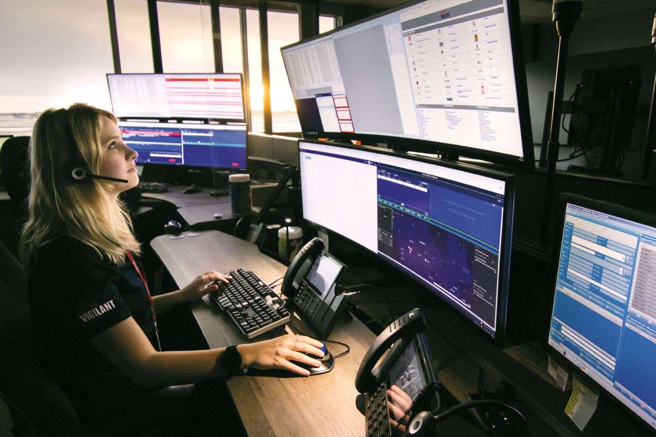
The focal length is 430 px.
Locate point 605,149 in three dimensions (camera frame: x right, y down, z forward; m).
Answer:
(1.18, -0.29, 1.78)

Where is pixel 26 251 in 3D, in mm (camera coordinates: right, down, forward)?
(-774, 86, 1148)

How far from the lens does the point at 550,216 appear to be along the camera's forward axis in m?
1.09

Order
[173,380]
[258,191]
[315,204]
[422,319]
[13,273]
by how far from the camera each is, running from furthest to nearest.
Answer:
[258,191], [315,204], [13,273], [173,380], [422,319]

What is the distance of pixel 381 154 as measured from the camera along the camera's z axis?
3.99ft

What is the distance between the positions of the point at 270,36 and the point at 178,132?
2.85m

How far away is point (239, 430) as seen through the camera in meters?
1.25

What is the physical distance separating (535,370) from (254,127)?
4640 mm

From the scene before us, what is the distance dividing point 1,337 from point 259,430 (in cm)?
64

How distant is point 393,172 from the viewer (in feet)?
3.88

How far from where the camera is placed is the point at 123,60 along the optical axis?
194 inches

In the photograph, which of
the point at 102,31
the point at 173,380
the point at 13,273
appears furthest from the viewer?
the point at 102,31

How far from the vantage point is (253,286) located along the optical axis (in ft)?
4.76

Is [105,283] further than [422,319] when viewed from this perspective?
Yes

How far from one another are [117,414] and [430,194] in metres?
0.98

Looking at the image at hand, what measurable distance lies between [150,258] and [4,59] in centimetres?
314

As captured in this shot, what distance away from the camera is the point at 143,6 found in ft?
16.2

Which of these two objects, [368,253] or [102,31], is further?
[102,31]

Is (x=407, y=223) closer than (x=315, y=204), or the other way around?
(x=407, y=223)

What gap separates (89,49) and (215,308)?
14.8ft

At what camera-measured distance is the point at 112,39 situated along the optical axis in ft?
15.9

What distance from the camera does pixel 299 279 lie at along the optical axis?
1343 mm

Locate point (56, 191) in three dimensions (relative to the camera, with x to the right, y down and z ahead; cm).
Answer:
(-70, -7, 115)
